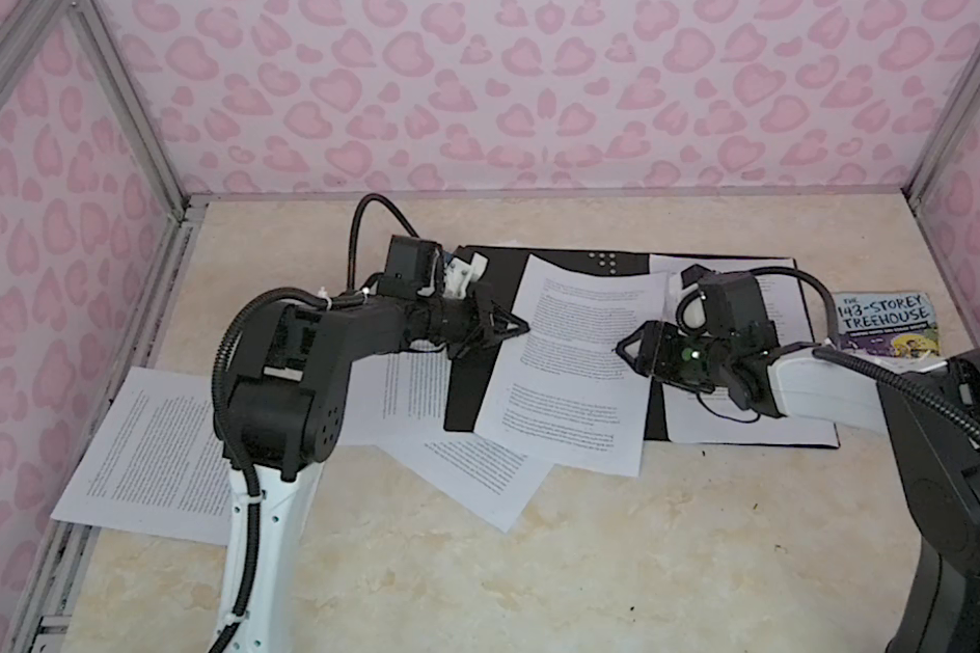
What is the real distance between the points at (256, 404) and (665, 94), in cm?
76.0
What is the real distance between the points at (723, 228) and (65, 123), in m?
0.929
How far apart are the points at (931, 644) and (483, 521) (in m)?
0.463
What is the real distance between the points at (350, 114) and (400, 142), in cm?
8.7
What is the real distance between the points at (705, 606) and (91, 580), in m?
0.680
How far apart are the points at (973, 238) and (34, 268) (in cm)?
127.6
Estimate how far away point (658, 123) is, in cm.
117.4
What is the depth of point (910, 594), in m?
0.619
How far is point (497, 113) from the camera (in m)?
1.158
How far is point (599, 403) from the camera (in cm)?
98.1
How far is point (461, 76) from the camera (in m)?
1.107
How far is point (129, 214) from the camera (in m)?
1.146
